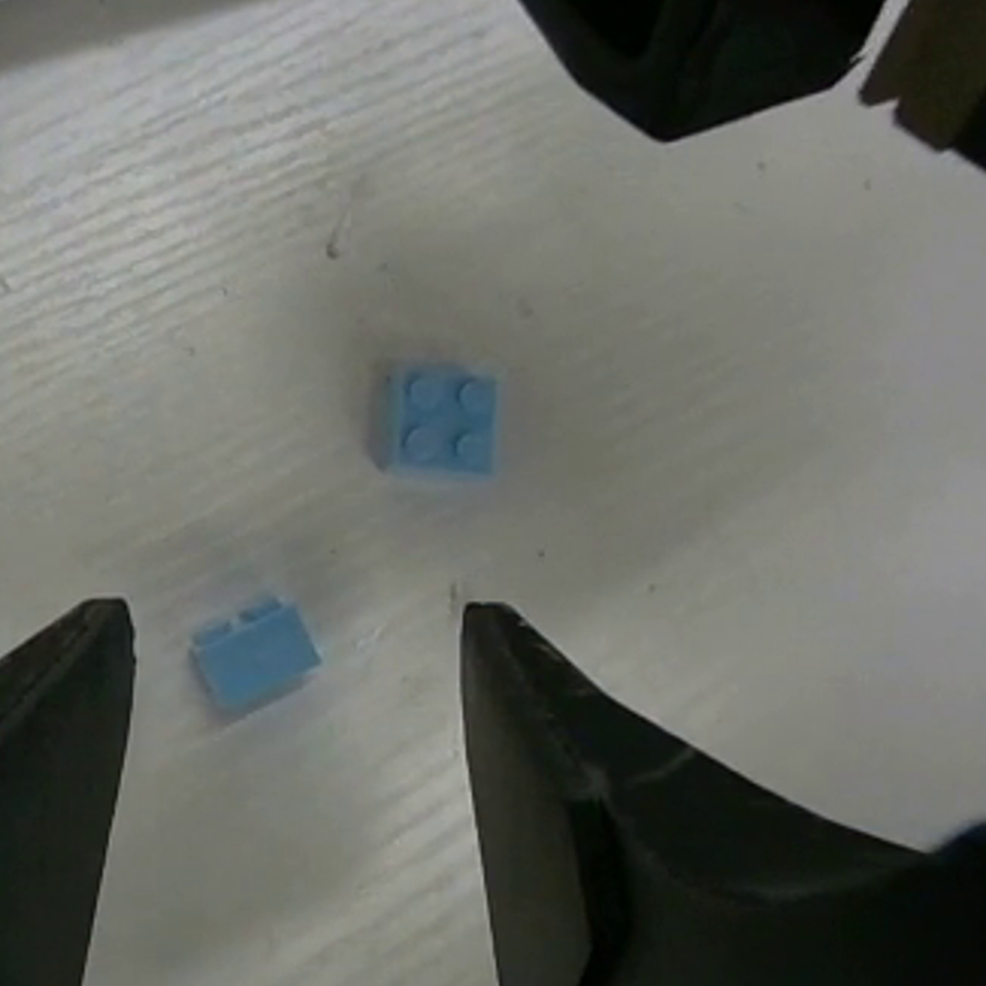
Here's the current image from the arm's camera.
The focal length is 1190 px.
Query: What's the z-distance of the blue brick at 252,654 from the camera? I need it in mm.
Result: 182 millimetres or so.
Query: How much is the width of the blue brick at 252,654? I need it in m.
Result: 0.018 metres, roughly.
